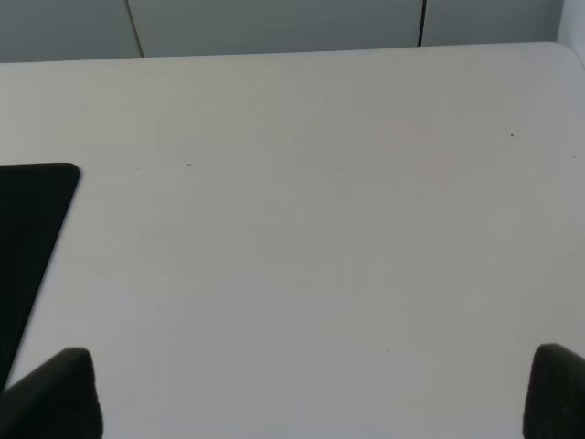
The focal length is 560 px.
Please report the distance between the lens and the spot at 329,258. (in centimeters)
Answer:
Approx. 42.8 cm
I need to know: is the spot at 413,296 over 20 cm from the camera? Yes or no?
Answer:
Yes
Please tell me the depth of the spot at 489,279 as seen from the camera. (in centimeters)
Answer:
Approx. 41.4 cm
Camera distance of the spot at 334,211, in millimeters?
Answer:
Approx. 459 mm
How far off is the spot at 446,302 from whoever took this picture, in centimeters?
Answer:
Approx. 40.1 cm
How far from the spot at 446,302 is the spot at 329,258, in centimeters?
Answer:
Approx. 9.1 cm
